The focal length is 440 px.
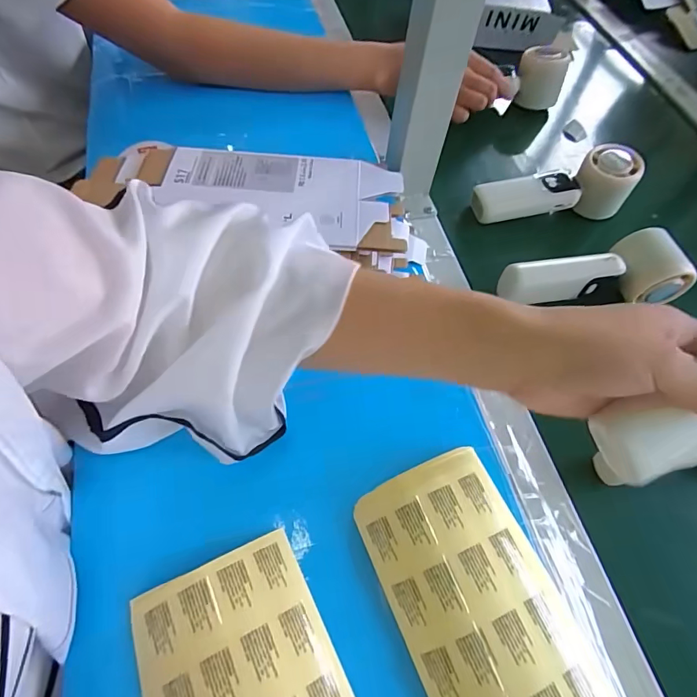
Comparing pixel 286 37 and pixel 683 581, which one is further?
pixel 286 37

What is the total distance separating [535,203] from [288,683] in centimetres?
45.8

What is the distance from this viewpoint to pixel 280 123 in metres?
0.557

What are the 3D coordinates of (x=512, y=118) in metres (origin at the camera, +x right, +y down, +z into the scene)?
(0.227, -0.319, 0.608)

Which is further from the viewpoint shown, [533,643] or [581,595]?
[581,595]

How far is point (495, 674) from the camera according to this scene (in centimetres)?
23.8

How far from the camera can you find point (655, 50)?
2.321 ft

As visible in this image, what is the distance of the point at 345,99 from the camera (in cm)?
54.2

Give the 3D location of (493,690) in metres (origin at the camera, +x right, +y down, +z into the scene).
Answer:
(0.078, 0.184, 0.236)

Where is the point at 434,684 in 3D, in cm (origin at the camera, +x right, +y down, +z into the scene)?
(4.8, 18.8, 24.6)

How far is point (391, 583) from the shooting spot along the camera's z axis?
0.270 m

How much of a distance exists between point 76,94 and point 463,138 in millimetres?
536

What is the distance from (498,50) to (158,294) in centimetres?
67.0

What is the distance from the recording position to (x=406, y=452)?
13.22 inches

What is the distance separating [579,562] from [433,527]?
0.119 meters

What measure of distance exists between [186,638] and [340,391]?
0.598ft

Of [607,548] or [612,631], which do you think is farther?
[607,548]

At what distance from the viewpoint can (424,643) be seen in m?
0.253

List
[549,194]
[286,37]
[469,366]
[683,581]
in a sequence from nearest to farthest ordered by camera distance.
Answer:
[469,366], [683,581], [549,194], [286,37]

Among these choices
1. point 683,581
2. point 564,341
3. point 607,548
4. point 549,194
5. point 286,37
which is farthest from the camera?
point 286,37

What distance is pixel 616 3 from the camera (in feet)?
2.591

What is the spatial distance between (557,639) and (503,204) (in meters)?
0.377

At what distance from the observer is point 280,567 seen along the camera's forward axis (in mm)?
274
